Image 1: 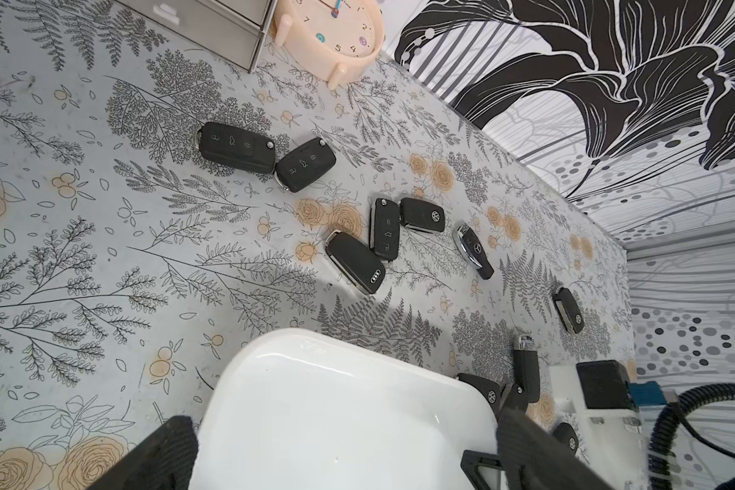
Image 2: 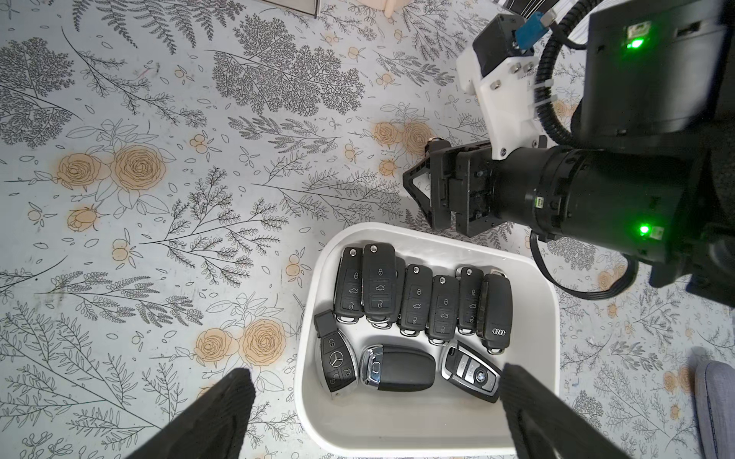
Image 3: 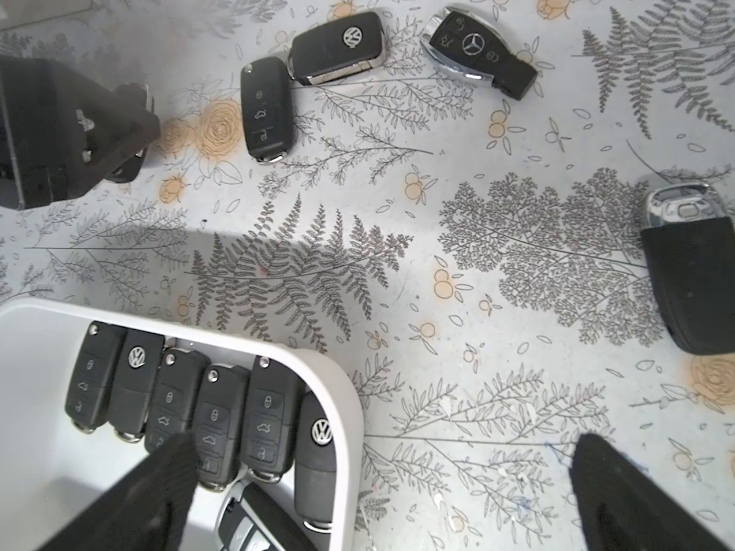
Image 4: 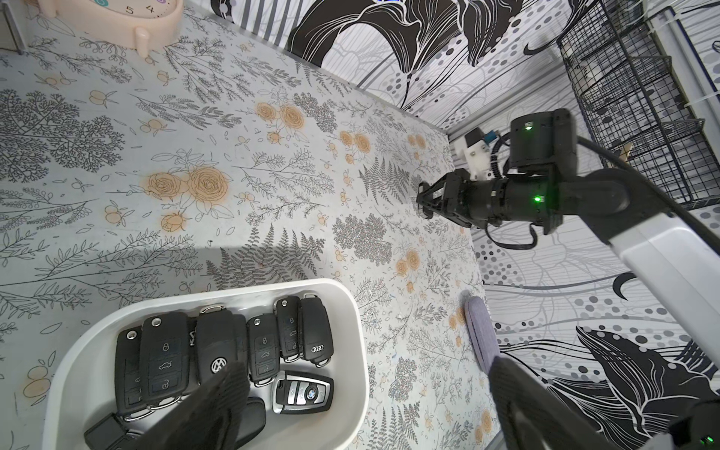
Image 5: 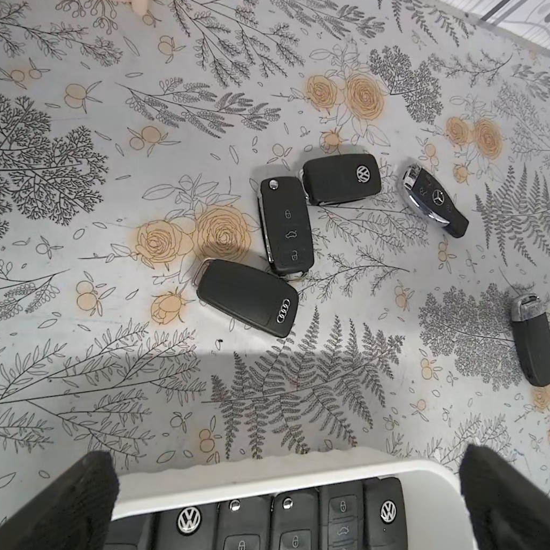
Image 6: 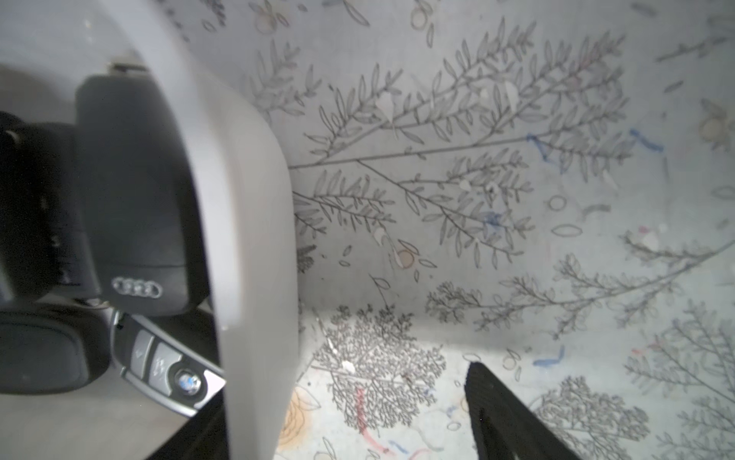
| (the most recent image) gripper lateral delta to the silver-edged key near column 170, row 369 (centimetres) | left: 7.8 |
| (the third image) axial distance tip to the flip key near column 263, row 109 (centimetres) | 20.5 |
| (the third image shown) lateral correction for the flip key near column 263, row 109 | left |
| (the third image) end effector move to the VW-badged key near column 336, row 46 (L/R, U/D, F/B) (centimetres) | left: 3.3, up: 7.7, forward: 21.6 |
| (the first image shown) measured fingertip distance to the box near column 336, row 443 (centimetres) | 20.7 |
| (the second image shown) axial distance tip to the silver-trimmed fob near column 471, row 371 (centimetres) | 12.1 |
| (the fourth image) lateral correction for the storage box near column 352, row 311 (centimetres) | left: 1.5 |
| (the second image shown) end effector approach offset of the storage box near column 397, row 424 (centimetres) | 6.9 |
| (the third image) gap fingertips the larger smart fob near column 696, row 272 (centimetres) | 18.3 |
